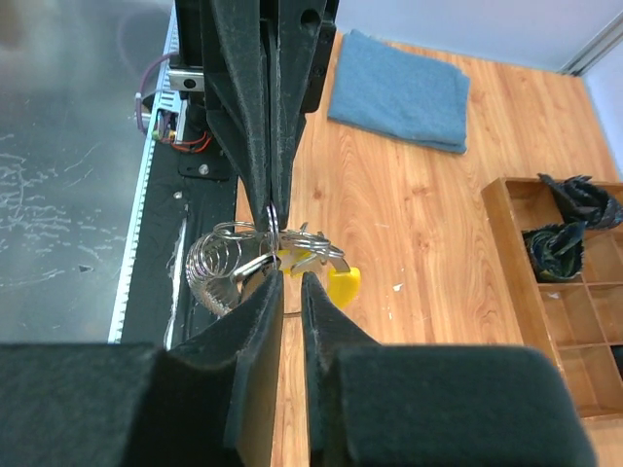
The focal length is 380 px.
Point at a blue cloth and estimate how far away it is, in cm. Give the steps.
Pixel: (394, 92)
Endpoints: (336, 73), (465, 108)
Size in the image = √((465 - 336)² + (108 - 73)²) = 134 px
Physical size ≈ 23.6 cm
Depth = focal length · physical size / size in the image = 380 · 23.6 / 134 = 66.9 cm
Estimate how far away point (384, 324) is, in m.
0.50
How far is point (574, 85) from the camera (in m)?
0.80
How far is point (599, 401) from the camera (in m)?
0.51
